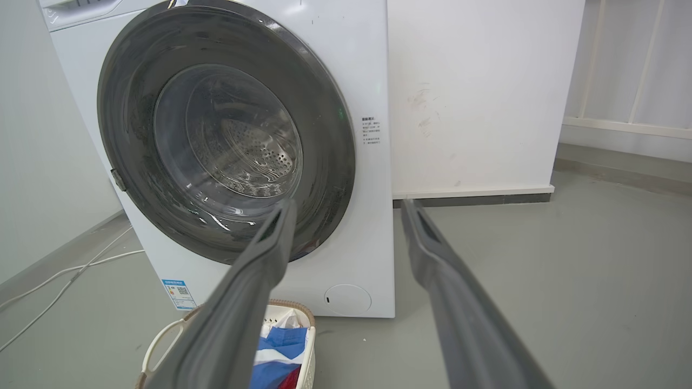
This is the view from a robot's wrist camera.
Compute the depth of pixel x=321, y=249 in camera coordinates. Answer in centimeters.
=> 58.1 cm
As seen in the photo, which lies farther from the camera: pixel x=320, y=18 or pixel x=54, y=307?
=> pixel x=54, y=307
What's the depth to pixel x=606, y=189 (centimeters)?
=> 110.8 cm
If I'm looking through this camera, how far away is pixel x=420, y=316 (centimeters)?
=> 68.1 cm
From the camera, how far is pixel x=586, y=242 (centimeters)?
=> 84.4 cm
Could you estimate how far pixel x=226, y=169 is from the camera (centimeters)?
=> 57.2 cm
